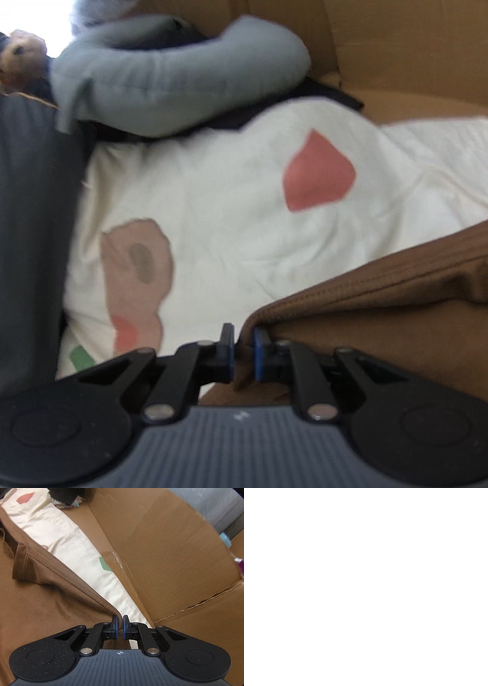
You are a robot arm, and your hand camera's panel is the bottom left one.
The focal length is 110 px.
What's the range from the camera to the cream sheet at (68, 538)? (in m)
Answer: It's roughly 0.222 m from the lens.
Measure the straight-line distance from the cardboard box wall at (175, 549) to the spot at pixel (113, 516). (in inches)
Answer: Around 8.3 in.
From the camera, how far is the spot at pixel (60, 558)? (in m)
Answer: 0.194 m from the camera.
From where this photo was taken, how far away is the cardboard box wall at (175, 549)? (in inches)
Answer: 6.4 in, roughly.
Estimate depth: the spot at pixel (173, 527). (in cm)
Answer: 15.5 cm, roughly.
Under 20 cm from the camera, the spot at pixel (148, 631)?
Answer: Yes
